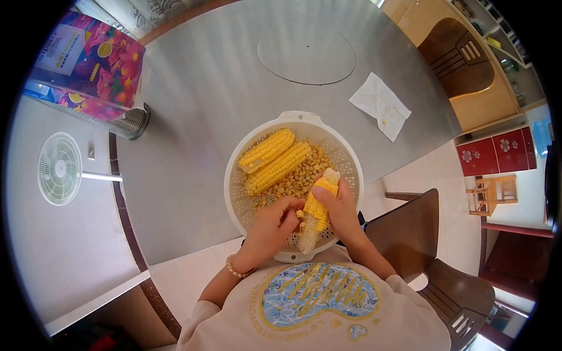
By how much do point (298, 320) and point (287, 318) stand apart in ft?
0.043

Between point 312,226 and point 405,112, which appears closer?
point 312,226

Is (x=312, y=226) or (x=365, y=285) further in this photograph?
(x=312, y=226)

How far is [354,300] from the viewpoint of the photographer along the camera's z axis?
17.9 cm

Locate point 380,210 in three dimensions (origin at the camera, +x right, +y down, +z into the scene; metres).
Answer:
(0.610, 0.152, 1.023)

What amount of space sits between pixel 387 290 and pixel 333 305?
0.291 ft

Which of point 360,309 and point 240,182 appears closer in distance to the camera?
point 360,309

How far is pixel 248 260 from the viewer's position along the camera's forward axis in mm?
254

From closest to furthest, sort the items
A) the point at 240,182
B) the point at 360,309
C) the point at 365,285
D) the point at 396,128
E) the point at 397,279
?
1. the point at 360,309
2. the point at 365,285
3. the point at 397,279
4. the point at 240,182
5. the point at 396,128

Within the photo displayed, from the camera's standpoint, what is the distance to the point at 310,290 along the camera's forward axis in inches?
8.00

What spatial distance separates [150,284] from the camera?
1001 mm

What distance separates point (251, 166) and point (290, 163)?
0.074 meters

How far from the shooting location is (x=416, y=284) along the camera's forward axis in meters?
0.542

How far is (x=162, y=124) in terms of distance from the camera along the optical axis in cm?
40.7

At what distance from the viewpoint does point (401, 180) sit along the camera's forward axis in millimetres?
1002

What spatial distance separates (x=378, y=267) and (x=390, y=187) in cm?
89.9

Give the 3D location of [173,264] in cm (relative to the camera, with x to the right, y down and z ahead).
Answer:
(-78.0, 55.1, 100.7)

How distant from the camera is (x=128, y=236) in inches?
35.96

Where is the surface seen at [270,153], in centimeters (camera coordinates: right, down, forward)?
(-2.5, -5.8, 31.3)

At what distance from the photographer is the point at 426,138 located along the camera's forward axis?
1.363 metres

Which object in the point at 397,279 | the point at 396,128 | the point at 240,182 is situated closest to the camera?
the point at 397,279

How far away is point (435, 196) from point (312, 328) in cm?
79.1

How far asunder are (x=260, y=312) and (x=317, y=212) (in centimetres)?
16.4
